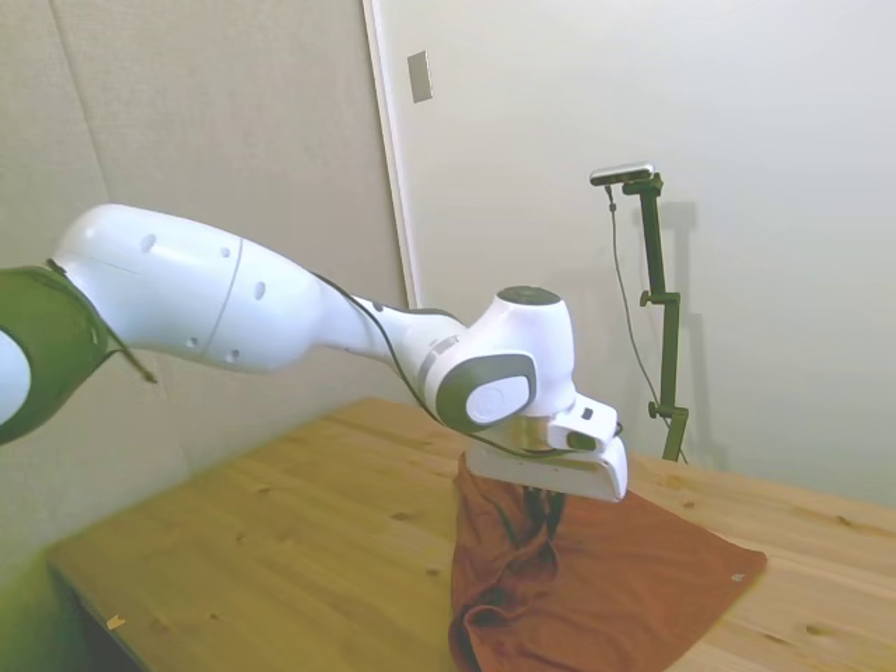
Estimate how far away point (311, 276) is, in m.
0.478
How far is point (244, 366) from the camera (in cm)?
45.8
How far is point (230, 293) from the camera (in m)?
0.418
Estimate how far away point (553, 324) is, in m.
0.572
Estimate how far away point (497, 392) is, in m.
0.552
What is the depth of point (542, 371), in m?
0.583
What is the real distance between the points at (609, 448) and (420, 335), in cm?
24.3
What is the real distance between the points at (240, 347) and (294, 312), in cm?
5.0
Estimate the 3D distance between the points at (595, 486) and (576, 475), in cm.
2.5
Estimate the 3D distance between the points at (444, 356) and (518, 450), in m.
0.188
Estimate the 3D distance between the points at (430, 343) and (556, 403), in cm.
15.2
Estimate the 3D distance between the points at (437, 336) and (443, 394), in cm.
7.4
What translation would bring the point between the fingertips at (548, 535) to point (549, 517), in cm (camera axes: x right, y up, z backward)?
-0.3, 3.3, 2.9
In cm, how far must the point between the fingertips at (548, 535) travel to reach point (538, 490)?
8.3
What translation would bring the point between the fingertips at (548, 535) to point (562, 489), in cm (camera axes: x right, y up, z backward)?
0.5, 7.9, 6.6
